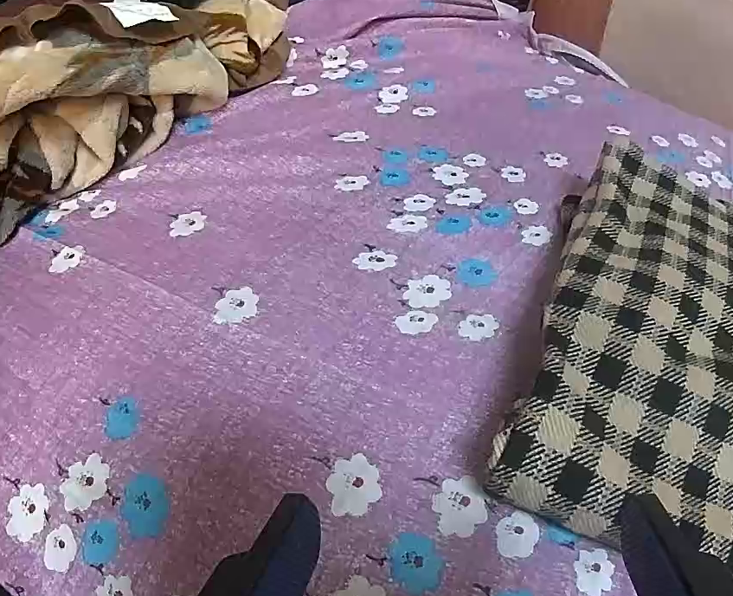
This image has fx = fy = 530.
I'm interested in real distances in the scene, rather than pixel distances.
Next, the distance between point x=401, y=469 and point x=427, y=59. No need to be exact.
distance from point x=401, y=469 to point x=427, y=59 is roughly 17 inches
Distance of point x=608, y=132 from the lens? No need to be exact.
The camera is separated from point x=608, y=132 by 17 inches.
How far is point x=194, y=438 from me, looking through this camera? No need to be exact.
Point x=194, y=438 sits 9 inches from the camera.
distance camera point x=401, y=469
No need to be exact.
The camera sees point x=401, y=469 at a depth of 8 inches.
From the camera's point of view, is point x=427, y=59 more than 10 inches away?
yes
How far back from the lens is point x=185, y=294? No need to be exact.
From the look of it, point x=185, y=294 is 11 inches from the camera.
Distance of point x=200, y=554 from the lens? No need to be exact.
From the lens, point x=200, y=554 is about 7 inches away.
How far is point x=395, y=544 from me, looking through this camera? No need to be exact.
From the viewpoint of this photo, point x=395, y=544 is 7 inches away.
